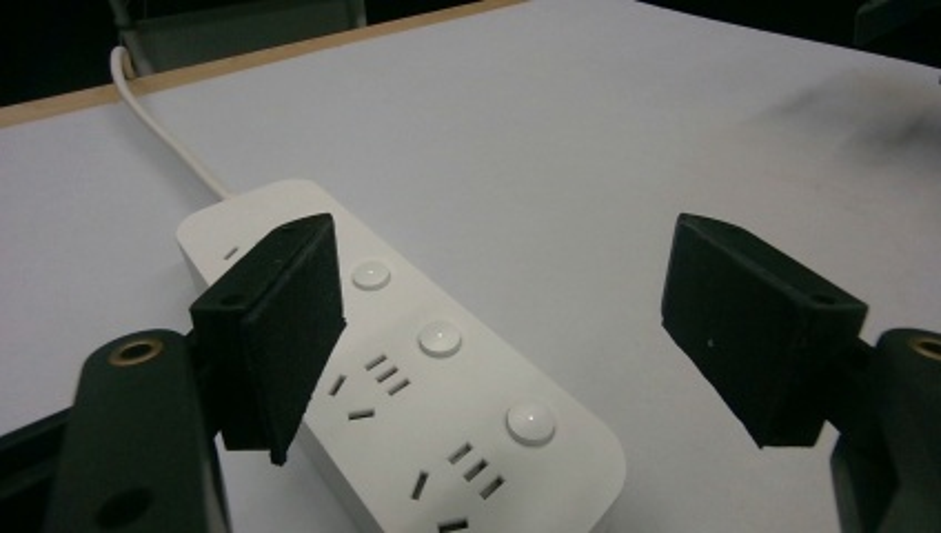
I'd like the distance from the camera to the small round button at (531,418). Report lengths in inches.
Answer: The camera sees the small round button at (531,418) at a depth of 5.8 in.
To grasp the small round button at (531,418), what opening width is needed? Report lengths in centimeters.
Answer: To grasp the small round button at (531,418), the gripper must open about 1.4 cm.
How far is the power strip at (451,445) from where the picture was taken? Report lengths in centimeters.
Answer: The power strip at (451,445) has a depth from the camera of 13.9 cm.
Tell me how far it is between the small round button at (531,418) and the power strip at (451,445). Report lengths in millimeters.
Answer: The small round button at (531,418) and the power strip at (451,445) are 26 mm apart.
